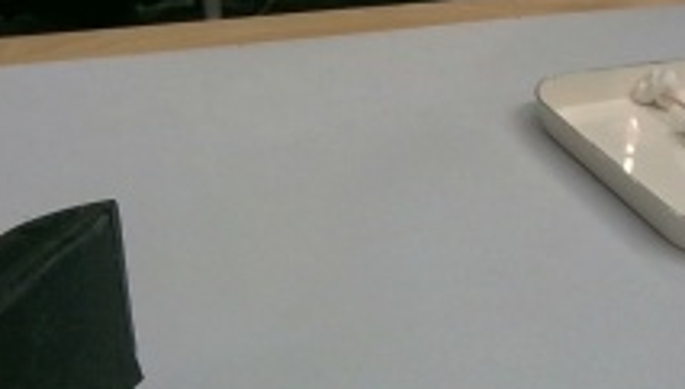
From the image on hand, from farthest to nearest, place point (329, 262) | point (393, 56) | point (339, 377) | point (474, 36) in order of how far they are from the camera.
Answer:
point (474, 36) → point (393, 56) → point (329, 262) → point (339, 377)

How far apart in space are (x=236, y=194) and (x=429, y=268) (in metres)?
0.093

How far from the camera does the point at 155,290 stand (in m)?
0.259

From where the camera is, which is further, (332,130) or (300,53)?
(300,53)

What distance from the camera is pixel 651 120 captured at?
0.367m

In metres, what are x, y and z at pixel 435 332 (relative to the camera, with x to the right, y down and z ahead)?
(0.033, 0.048, 0.241)

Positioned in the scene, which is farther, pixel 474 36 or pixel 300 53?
pixel 474 36

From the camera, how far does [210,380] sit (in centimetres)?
22.4

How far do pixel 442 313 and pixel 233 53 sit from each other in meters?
0.249

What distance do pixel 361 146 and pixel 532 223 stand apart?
95mm

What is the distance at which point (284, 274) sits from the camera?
0.871 feet

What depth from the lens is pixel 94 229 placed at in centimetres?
8.2

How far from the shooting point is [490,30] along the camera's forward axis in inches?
18.73

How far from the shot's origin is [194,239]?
284mm

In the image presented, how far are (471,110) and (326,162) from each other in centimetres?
9.5

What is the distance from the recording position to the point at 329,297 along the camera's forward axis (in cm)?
25.5

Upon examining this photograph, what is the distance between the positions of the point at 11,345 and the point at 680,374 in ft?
0.711

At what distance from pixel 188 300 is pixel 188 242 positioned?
0.033 metres

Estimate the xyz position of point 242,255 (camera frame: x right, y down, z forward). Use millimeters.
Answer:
(-38, 24, 275)

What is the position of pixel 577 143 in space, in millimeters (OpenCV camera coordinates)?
(111, -24, 321)

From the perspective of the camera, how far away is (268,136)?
352mm

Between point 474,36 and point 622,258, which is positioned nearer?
point 622,258

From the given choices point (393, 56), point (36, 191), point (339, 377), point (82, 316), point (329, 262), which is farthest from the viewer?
point (393, 56)
